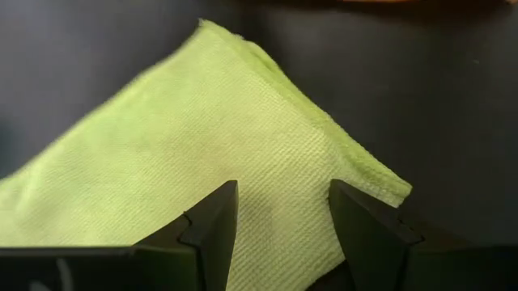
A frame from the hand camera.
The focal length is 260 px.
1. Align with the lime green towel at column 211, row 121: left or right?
Easy: left.
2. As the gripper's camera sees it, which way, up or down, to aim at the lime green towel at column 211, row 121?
Up, in its own frame.
